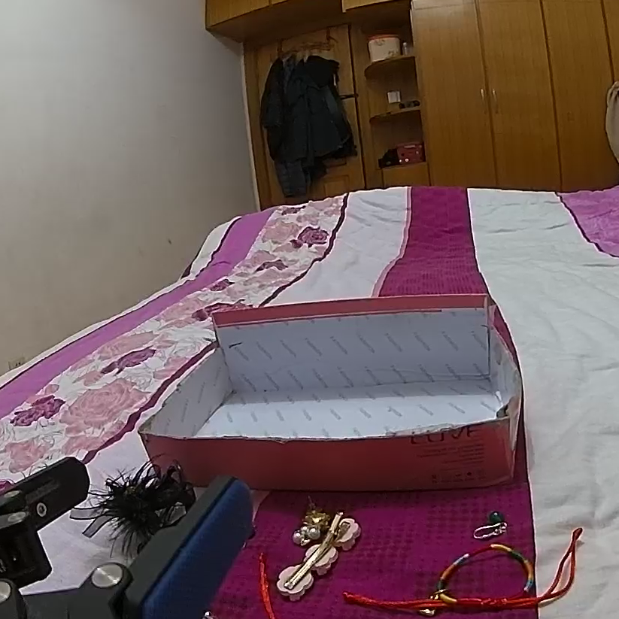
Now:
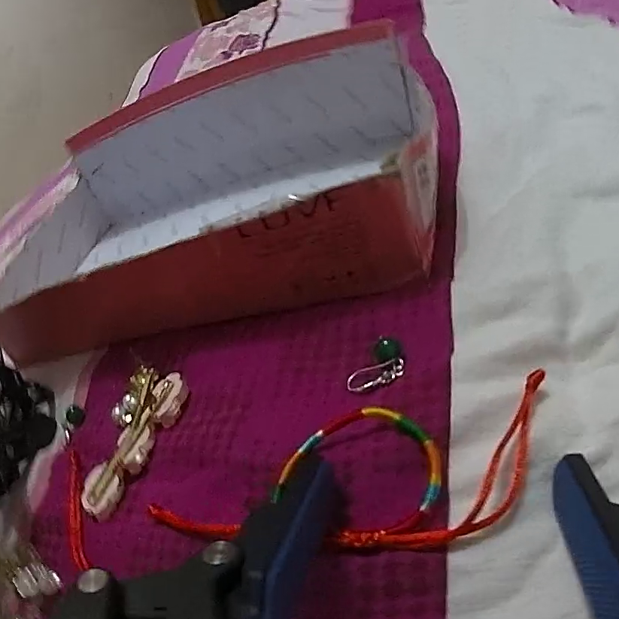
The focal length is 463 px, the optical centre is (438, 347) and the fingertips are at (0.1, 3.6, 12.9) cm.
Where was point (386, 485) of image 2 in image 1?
[504, 581]
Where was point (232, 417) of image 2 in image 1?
[400, 547]
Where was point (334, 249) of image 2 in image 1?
[465, 458]
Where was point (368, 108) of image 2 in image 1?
[460, 353]
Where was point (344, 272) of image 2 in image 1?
[465, 472]
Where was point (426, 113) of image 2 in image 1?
[509, 370]
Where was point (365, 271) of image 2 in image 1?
[478, 473]
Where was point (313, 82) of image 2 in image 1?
[423, 327]
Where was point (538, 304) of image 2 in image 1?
[580, 499]
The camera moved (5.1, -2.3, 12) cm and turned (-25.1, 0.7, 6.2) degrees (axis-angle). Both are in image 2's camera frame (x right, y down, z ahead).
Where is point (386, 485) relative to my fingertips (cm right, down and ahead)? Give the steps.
Same point in image 1: (504, 581)
Lens distortion: too large to triangulate
Depth by eye ≈ 12.0 cm
Right of the camera = (x − centre x) × depth ÷ focal length = (386 − 438) × 12.0 ÷ 463 = -1.3 cm
Down from the camera = (y − centre y) × depth ÷ focal length = (485 − 347) × 12.0 ÷ 463 = 3.6 cm
From the fingertips = (right, down, depth) − fingertips = (-1.3, 3.6, 12.0) − (0.1, 3.6, 12.9) = (-1.4, 0.0, -0.9) cm
Between the fingers? yes
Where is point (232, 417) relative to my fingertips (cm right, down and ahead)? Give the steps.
Same point in image 1: (400, 547)
Lens distortion: too large to triangulate
Depth by eye ≈ 14.5 cm
Right of the camera ≈ -7.0 cm
Down from the camera ≈ 2.4 cm
From the fingertips = (right, down, depth) − fingertips = (-7.0, 2.4, 14.5) − (0.1, 3.6, 12.9) = (-7.1, -1.2, 1.6) cm
Between the fingers? no
